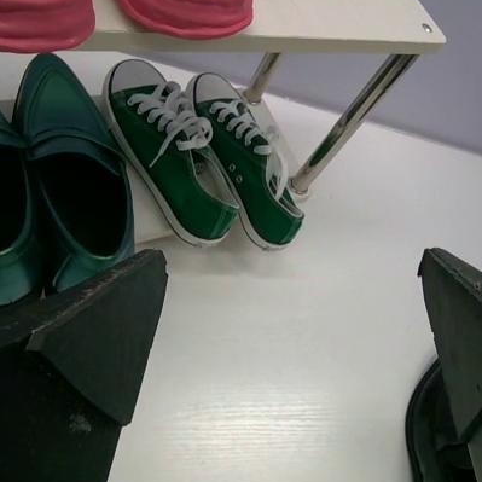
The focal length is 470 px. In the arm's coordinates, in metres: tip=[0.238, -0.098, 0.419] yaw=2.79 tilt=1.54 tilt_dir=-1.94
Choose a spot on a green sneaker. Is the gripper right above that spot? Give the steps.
Green sneaker: at (253, 163)
Where the gripper would land: (108, 457)
Offset right in the image ≈ 0.072 m
Offset up in the image ≈ 0.293 m
Image right, in the arm's axes = (cos(yaw), sin(yaw)) = (cos(2.79), sin(2.79)) = (-0.939, 0.344)
Image up, in the arm's axes = (-sin(yaw), cos(yaw)) = (-0.344, -0.939)
Move = offset right × image right + offset up × image up = 0.072 × (-0.939, 0.344) + 0.293 × (-0.344, -0.939) = (-0.168, -0.250) m
Goal = tip + move = (0.238, -0.098) + (-0.168, -0.250) = (0.070, -0.348) m
Length of the move = √((-0.168)² + (-0.250)²) = 0.301 m
Lined up (within 0.02 m)? 0.301 ≥ 0.02, so no
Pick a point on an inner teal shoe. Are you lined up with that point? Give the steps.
Inner teal shoe: at (73, 154)
Where the gripper would land: (108, 457)
Offset right in the image ≈ -0.103 m
Offset up in the image ≈ 0.212 m
Image right, in the arm's axes = (cos(yaw), sin(yaw)) = (cos(2.79), sin(2.79)) = (-0.939, 0.344)
Image up, in the arm's axes = (-sin(yaw), cos(yaw)) = (-0.344, -0.939)
Move = offset right × image right + offset up × image up = -0.103 × (-0.939, 0.344) + 0.212 × (-0.344, -0.939) = (0.024, -0.234) m
Goal = tip + move = (0.238, -0.098) + (0.024, -0.234) = (0.262, -0.332) m
Length of the move = √(0.024² + (-0.234)²) = 0.235 m
Lined up (within 0.02 m)? 0.235 ≥ 0.02, so no
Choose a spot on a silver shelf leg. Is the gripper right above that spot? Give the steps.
Silver shelf leg: at (393, 69)
Where the gripper would land: (108, 457)
Offset right in the image ≈ 0.157 m
Offset up in the image ≈ 0.322 m
Image right, in the arm's axes = (cos(yaw), sin(yaw)) = (cos(2.79), sin(2.79)) = (-0.939, 0.344)
Image up, in the arm's axes = (-sin(yaw), cos(yaw)) = (-0.344, -0.939)
Move = offset right × image right + offset up × image up = 0.157 × (-0.939, 0.344) + 0.322 × (-0.344, -0.939) = (-0.258, -0.248) m
Goal = tip + move = (0.238, -0.098) + (-0.258, -0.248) = (-0.020, -0.346) m
Length of the move = √((-0.258)² + (-0.248)²) = 0.358 m
Lined up (within 0.02 m)? 0.358 ≥ 0.02, so no
